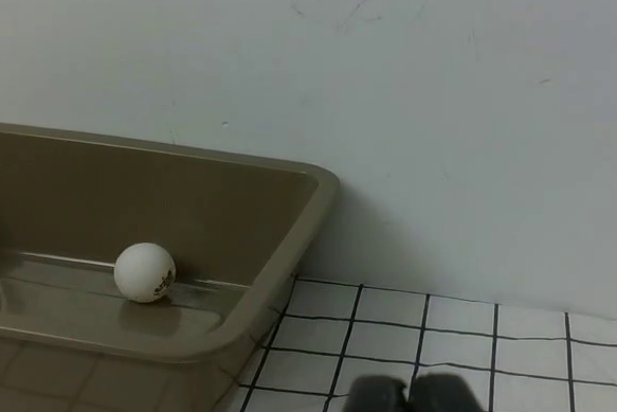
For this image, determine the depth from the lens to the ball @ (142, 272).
65.6 centimetres

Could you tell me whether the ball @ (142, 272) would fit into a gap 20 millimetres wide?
No

